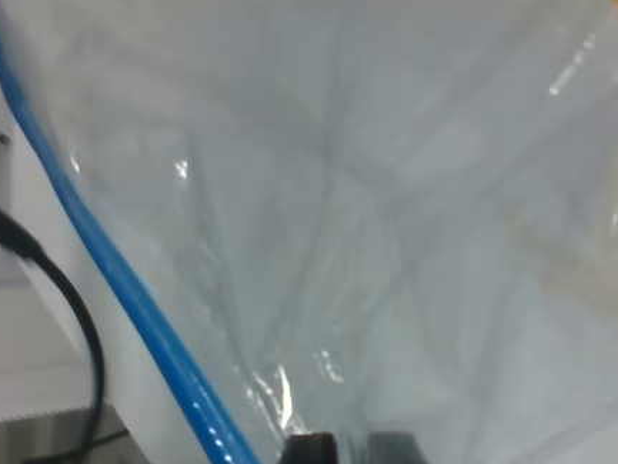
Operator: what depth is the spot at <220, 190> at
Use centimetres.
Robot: 44.3
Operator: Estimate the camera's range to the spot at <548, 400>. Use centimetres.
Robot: 28.8
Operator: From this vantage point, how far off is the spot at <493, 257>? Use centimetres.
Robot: 31.1
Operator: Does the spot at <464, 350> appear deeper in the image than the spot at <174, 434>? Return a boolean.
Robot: False
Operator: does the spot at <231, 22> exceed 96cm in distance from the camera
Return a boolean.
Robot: False
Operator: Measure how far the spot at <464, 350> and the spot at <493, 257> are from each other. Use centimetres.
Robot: 3.8
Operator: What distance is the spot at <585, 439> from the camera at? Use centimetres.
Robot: 26.9
